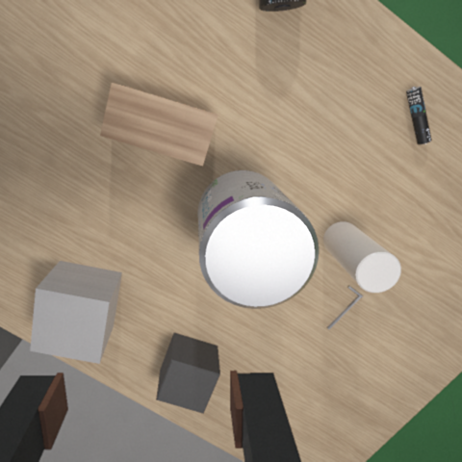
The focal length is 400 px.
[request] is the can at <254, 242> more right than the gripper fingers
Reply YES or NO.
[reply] YES
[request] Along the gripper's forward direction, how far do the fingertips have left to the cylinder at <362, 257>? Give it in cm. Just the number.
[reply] 15
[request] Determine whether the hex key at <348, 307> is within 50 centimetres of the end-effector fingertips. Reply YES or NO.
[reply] YES
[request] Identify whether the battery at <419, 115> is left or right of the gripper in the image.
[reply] right
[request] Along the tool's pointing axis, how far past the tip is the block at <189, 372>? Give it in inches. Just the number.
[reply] 7
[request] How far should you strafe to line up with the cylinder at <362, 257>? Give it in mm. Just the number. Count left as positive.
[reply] -135
